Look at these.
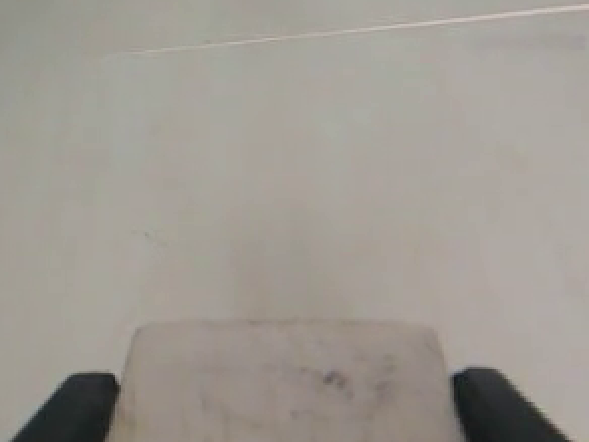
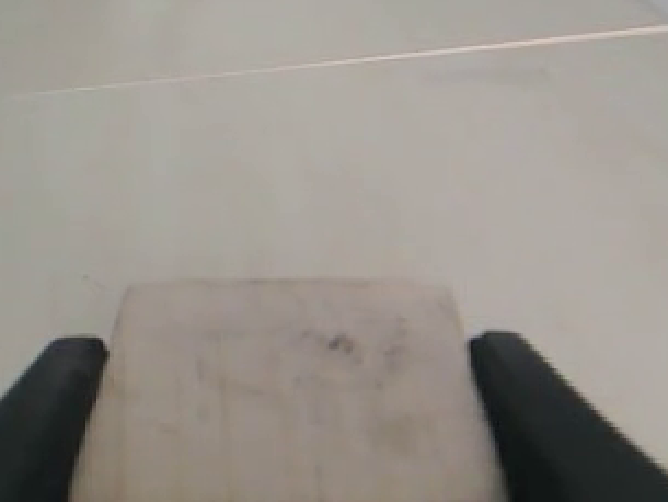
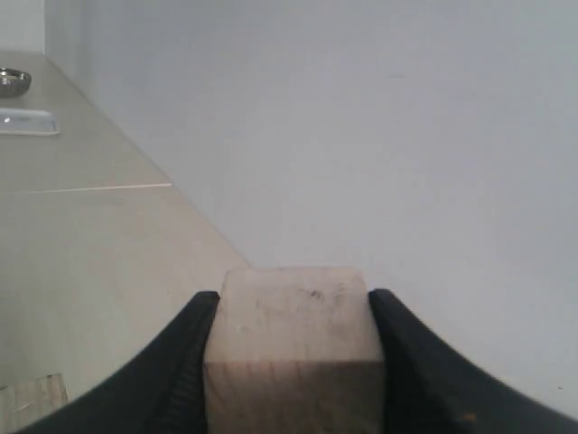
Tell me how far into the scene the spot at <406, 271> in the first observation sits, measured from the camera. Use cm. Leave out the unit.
52.4

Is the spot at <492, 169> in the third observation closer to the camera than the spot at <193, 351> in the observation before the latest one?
No.

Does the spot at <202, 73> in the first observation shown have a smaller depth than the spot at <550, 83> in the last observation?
No.

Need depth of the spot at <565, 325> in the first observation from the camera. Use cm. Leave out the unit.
48.0

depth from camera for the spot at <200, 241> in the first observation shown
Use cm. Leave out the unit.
56.4

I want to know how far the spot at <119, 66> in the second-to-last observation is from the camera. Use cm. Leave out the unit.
81.6

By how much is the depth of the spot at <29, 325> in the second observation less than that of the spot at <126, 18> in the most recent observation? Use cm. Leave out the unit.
53.7

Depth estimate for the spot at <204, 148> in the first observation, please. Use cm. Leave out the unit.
65.1

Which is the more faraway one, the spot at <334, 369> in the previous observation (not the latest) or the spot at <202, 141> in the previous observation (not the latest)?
spot at <202, 141> in the previous observation (not the latest)

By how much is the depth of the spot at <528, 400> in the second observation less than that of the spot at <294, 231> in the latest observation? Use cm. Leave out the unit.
52.8

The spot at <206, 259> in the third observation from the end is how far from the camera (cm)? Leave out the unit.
54.9

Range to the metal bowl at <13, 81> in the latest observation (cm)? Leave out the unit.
126.1

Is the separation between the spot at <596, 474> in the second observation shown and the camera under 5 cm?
No.

